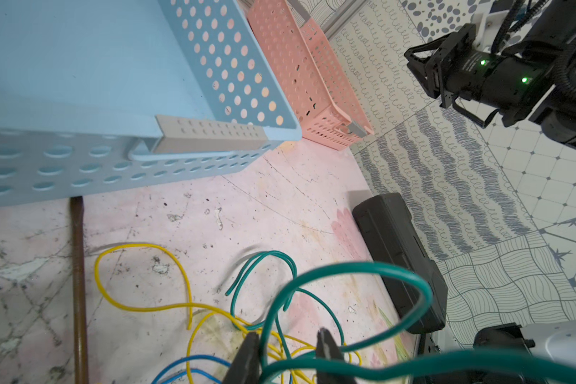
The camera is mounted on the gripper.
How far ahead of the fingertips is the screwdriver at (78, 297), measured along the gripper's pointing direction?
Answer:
2.9 centimeters.
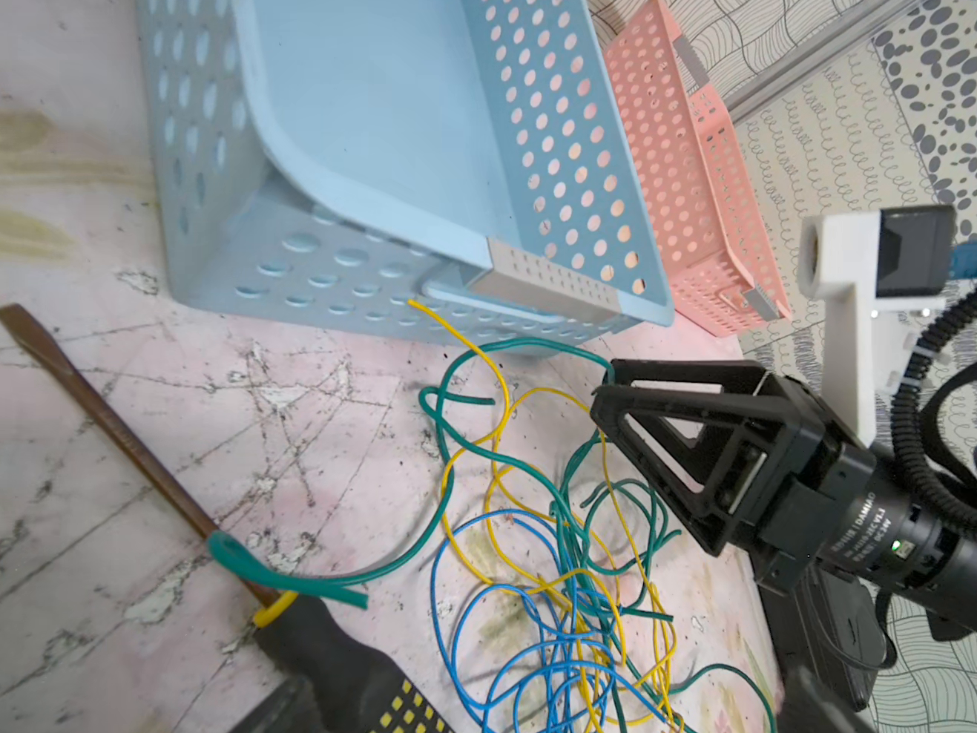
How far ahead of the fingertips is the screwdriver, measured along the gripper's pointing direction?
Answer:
3.1 centimeters.
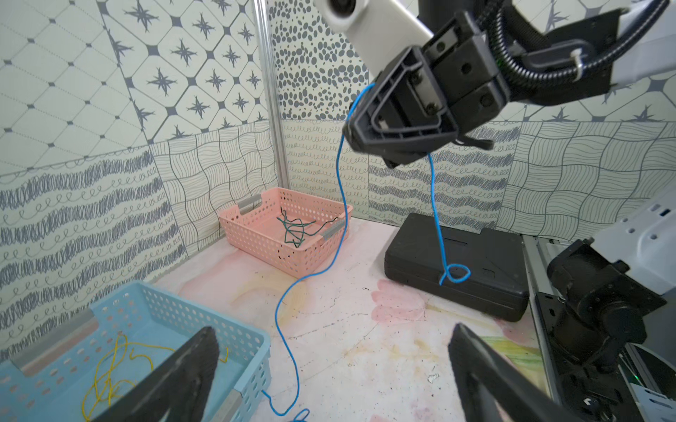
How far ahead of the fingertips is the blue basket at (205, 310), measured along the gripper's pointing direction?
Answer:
17.7 centimeters.
